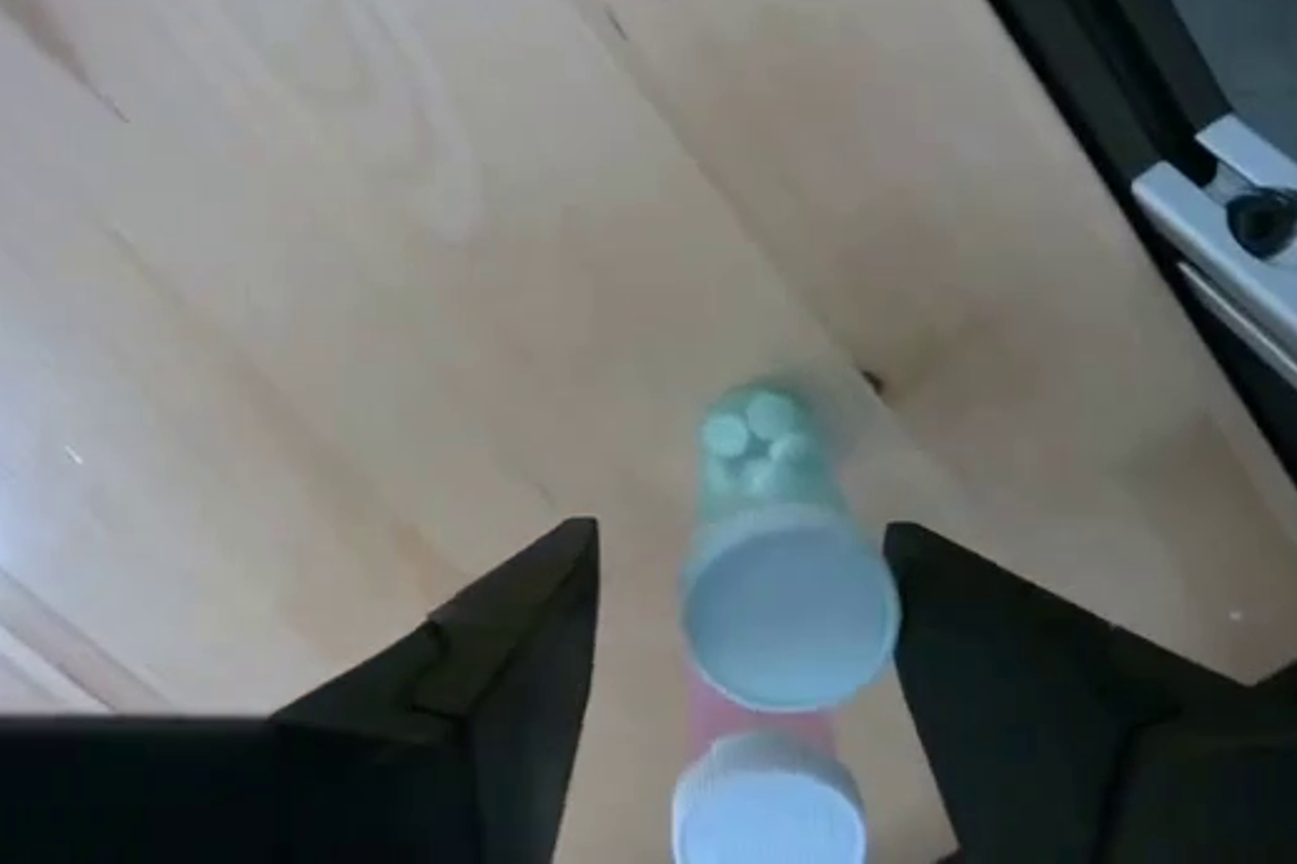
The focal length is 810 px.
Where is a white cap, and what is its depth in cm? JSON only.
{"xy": [767, 810], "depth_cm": 11.1}
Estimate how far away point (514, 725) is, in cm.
6.6
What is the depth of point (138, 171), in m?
0.15
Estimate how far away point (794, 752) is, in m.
0.11
